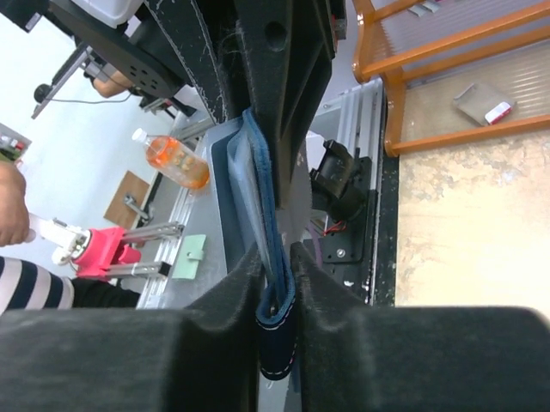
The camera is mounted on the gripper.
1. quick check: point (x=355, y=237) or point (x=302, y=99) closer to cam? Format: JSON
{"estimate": "point (x=302, y=99)"}
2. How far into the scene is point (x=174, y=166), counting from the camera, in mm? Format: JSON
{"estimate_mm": 817}
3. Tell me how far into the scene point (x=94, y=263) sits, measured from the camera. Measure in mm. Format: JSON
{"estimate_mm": 948}
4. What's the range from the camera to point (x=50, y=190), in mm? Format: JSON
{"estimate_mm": 2314}
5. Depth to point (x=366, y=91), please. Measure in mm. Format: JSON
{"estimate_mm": 699}
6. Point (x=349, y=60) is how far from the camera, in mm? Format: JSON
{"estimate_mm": 657}
